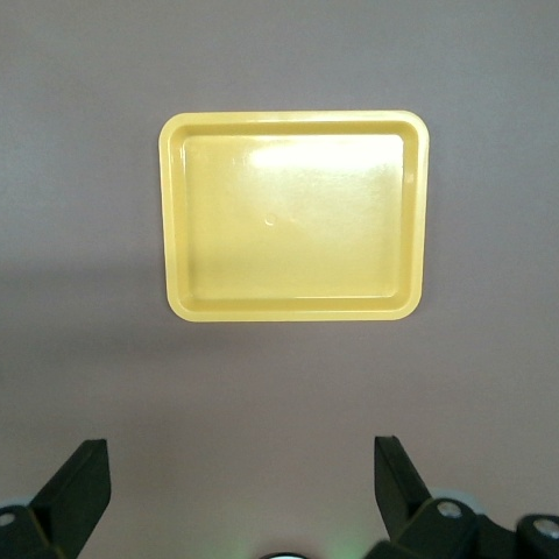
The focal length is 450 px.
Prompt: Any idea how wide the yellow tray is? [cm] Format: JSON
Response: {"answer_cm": 33.2}

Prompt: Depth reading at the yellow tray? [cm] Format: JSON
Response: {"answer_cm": 59.7}

